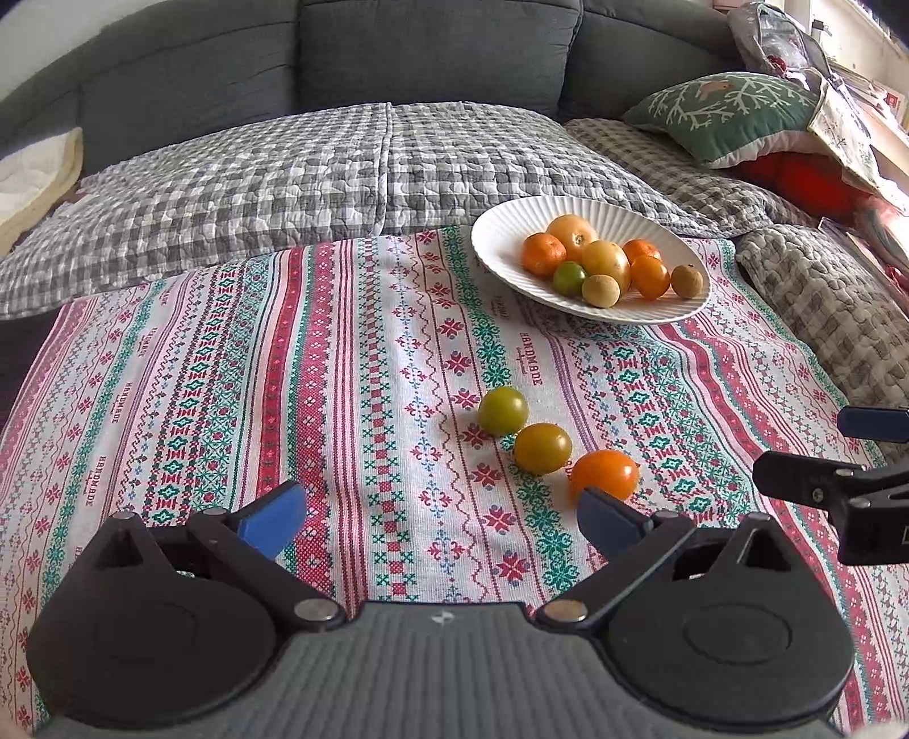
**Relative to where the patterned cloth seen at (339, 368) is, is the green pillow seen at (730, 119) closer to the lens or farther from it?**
Farther

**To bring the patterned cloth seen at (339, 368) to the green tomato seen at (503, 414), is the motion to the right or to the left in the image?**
Right

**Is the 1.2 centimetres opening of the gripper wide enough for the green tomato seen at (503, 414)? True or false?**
False

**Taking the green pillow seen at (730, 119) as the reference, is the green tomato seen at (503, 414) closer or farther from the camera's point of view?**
Closer

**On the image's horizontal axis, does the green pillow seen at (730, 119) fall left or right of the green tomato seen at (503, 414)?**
Right

